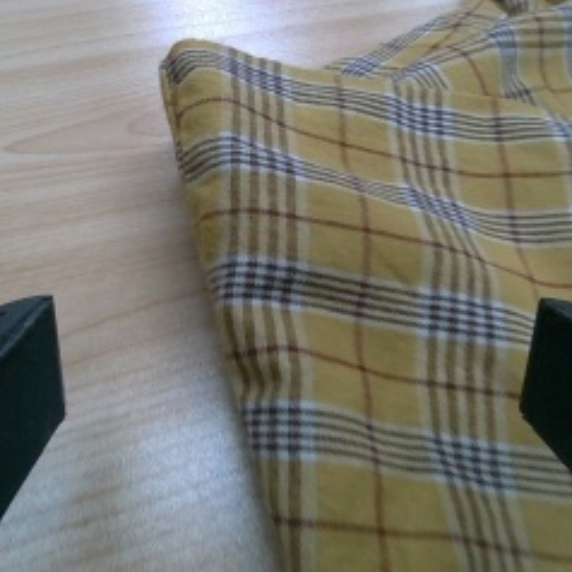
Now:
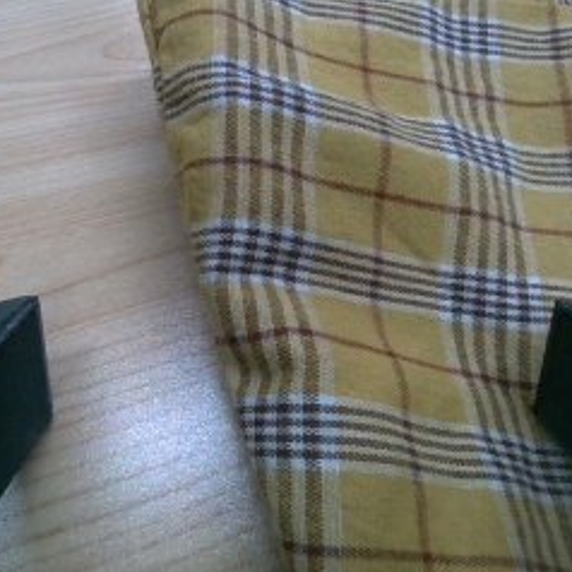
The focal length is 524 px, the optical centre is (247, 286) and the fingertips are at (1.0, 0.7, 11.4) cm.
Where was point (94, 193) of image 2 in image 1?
[121, 246]
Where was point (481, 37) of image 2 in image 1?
[438, 121]
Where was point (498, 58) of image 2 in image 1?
[452, 138]
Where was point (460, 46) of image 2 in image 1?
[420, 128]
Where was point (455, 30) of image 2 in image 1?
[416, 115]
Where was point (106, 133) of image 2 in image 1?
[131, 196]
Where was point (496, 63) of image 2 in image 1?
[450, 142]
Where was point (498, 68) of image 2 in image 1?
[452, 146]
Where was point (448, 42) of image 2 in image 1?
[410, 124]
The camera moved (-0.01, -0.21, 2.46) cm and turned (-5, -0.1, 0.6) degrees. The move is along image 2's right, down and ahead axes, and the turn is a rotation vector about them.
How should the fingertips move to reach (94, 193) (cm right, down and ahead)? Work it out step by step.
Match in image 1: (121, 246)
Lens distortion: small
Without the rotation = (121, 246) rotated by (5, 0.1, -0.6) degrees = (120, 201)
Parallax in x = 120 - 94 = 26 px
Pixels from centre = 120 - 247 = -127 px
Depth = (focal length · move right - pixels from centre · move ahead) / parallax = (524 · (-0.01) - (-127) · 2.46) / 26 = (-5.24 - (-312.42)) / 26 = 307.18 / 26 = 11.8 cm
Right of the camera = (x - centre x) · depth / focal length = (94 - 247) · 11.8 / 524 = -3.4 cm
Down from the camera = (y - centre y) · depth / focal length = (193 - 286) · 11.8 / 524 = -2.1 cm
From the fingertips = (right, down, depth) - fingertips = (-3.4, -2.1, 11.8) - (1.0, 0.7, 11.4) = (-4.4, -2.8, 0.4) cm
If I closed now, would that point be between the fingertips? no
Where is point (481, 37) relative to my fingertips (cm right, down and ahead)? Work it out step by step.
Match in image 1: (438, 121)
Lens distortion: small
Without the rotation = (438, 121) rotated by (5, 0.1, -0.6) degrees = (443, 67)
Parallax in x = 443 - 481 = -38 px
Pixels from centre = 443 - 247 = 196 px
Depth = (focal length · move right - pixels from centre · move ahead) / parallax = (524 · (-0.01) - 196 · 2.46) / (-38) = (-5.24 - 482.16) / (-38) = -487.4 / (-38) = 12.8 cm
Right of the camera = (x - centre x) · depth / focal length = (481 - 247) · 12.8 / 524 = 5.7 cm
Down from the camera = (y - centre y) · depth / focal length = (37 - 286) · 12.8 / 524 = -6.1 cm
From the fingertips = (right, down, depth) - fingertips = (5.7, -6.1, 12.8) - (1.0, 0.7, 11.4) = (4.7, -6.8, 1.4) cm
If I closed now, would that point be between the fingertips? no
